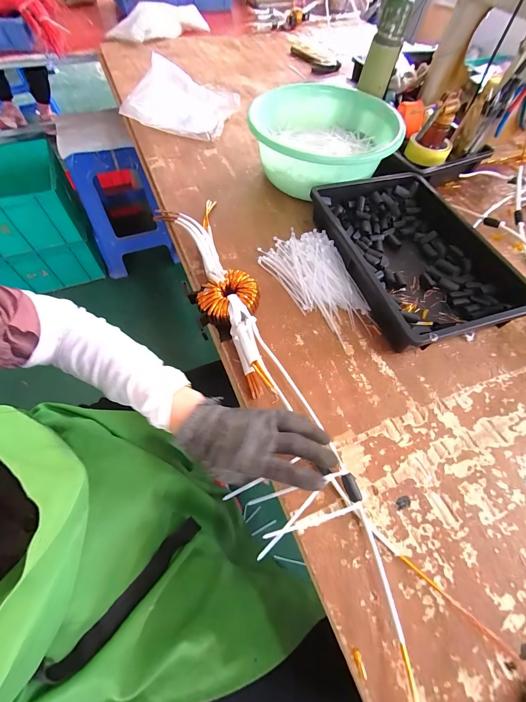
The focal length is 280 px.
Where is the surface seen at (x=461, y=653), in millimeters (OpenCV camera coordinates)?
(191, 292, 281)

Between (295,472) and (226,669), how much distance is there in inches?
11.61

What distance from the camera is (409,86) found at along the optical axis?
78.9cm

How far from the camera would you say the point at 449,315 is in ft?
1.575

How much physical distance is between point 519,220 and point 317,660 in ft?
2.857

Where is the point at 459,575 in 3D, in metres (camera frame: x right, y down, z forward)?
(0.212, 0.241, 0.312)

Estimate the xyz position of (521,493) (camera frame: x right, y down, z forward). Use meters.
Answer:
(0.318, 0.174, 0.356)

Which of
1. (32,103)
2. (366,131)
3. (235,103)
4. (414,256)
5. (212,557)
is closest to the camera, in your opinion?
(212,557)

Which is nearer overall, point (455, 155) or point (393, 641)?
point (393, 641)

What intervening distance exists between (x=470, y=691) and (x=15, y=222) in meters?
1.583

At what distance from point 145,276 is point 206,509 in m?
1.238

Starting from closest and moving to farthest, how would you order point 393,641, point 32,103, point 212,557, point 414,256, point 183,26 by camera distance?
point 393,641 < point 212,557 < point 414,256 < point 183,26 < point 32,103

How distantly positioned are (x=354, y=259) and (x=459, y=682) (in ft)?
1.659

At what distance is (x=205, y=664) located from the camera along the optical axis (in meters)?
0.354

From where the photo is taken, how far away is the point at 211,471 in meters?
0.311

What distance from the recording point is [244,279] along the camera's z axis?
43.0 centimetres

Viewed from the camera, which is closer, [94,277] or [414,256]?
[414,256]

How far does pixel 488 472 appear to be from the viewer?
366mm

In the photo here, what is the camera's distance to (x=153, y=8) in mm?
1084

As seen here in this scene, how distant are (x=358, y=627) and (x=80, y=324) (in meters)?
0.444

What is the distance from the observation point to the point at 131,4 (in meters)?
1.046

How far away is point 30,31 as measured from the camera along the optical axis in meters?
0.910

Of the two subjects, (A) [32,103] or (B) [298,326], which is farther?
(A) [32,103]
